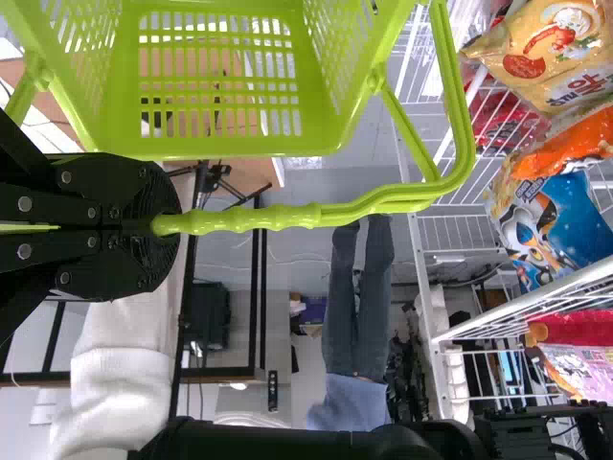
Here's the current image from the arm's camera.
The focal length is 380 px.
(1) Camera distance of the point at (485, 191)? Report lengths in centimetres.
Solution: 72.1 centimetres
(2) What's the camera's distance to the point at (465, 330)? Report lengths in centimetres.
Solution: 53.6 centimetres
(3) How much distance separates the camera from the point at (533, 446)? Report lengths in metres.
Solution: 0.276 metres
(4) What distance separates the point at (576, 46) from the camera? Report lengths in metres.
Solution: 0.351 metres
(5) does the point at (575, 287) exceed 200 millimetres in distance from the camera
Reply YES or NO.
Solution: YES
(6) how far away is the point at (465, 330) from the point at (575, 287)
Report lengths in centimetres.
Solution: 24.5 centimetres
